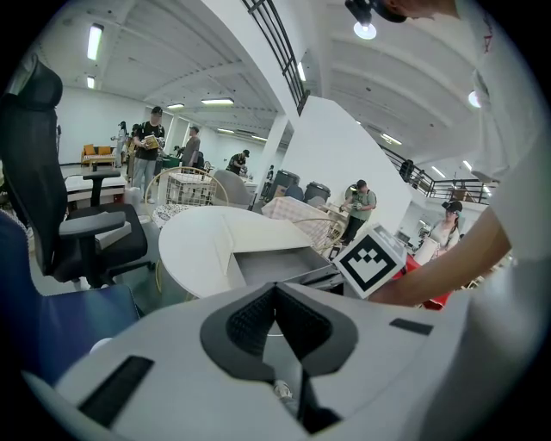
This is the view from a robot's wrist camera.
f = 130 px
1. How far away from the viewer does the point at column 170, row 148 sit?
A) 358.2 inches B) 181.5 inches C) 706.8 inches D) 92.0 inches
B
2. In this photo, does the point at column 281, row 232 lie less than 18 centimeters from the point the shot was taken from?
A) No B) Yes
A
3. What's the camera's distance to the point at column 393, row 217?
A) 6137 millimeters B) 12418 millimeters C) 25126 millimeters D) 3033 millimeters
D
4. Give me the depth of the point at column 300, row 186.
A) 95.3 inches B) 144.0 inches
B
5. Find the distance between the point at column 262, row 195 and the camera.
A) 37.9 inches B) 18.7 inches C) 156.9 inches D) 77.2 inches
C
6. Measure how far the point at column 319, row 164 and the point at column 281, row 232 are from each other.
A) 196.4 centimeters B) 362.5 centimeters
B
